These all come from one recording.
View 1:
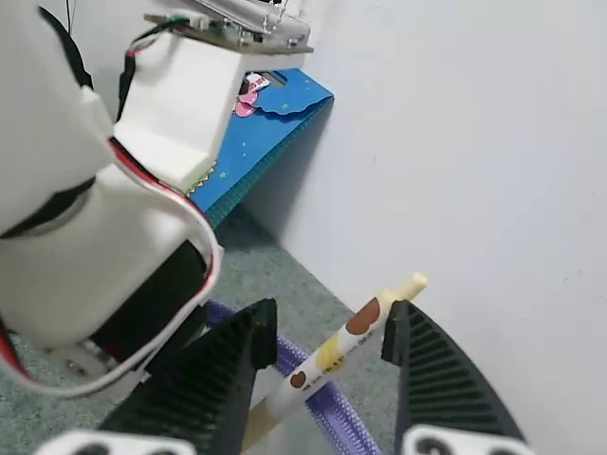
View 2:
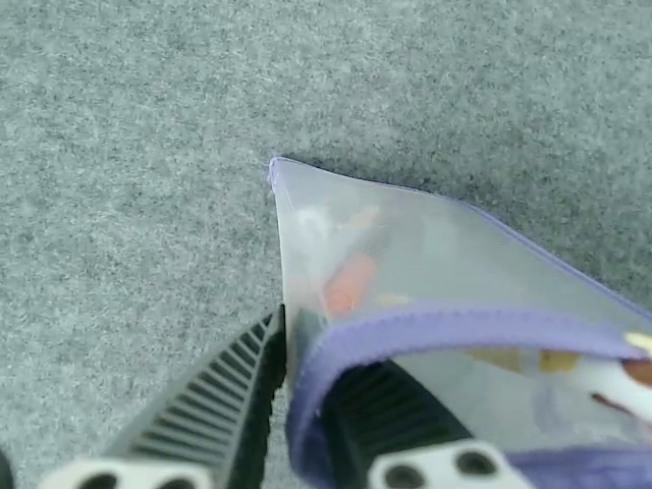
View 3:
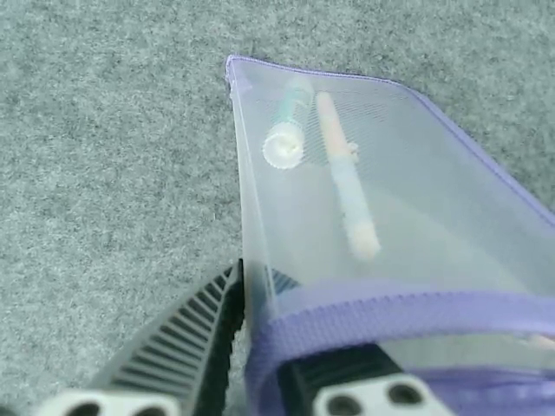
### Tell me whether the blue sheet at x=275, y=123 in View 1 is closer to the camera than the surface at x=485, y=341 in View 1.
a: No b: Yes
a: No

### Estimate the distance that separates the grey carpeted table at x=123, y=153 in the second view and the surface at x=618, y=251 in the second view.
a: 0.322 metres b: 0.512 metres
a: 0.322 metres

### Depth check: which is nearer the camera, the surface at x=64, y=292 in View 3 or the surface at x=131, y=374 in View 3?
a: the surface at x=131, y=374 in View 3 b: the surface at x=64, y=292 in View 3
a: the surface at x=131, y=374 in View 3

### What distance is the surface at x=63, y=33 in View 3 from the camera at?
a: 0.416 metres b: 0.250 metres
b: 0.250 metres

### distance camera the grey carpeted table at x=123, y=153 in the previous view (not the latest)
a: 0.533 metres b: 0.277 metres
b: 0.277 metres

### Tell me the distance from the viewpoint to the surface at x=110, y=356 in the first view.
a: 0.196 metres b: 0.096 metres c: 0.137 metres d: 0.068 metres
b: 0.096 metres

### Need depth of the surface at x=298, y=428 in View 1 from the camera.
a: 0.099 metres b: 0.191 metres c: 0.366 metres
c: 0.366 metres

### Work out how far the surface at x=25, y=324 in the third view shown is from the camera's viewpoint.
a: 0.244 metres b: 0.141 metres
a: 0.244 metres

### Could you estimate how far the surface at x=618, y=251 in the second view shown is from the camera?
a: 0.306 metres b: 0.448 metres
a: 0.306 metres

